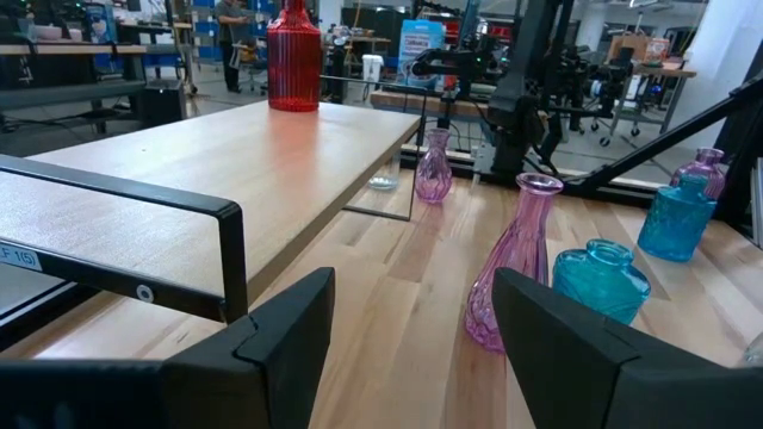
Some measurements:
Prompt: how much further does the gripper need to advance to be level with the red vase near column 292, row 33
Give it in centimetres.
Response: Approx. 35.5 centimetres.

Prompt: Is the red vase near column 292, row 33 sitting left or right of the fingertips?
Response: Left.

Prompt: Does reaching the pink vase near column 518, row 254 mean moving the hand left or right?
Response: Right, no doubt.

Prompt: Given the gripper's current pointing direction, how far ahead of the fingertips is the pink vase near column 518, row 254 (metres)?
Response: 0.176 metres.

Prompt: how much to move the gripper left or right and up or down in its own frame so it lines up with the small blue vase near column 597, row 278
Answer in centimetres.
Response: Move the gripper 15.0 centimetres right and 8.5 centimetres down.

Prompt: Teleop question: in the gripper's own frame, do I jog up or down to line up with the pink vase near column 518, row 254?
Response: For pointing at the pink vase near column 518, row 254, the required vertical shift in the gripper's frame is down.

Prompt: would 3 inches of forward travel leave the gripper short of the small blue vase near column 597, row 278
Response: Yep

